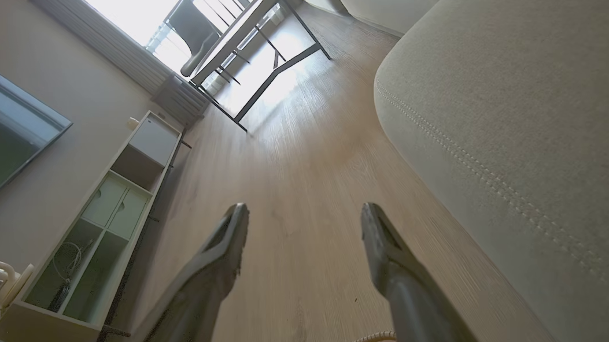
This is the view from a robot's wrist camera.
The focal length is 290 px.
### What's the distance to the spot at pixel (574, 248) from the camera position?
0.18 m

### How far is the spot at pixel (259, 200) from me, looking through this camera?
1.21 m

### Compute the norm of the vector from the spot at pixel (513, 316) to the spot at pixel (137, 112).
3.41 m

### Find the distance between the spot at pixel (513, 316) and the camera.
0.43 m

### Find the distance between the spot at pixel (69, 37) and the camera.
2.95 m

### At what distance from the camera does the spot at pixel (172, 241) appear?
1.68 m

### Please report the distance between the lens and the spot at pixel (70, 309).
1.36 m

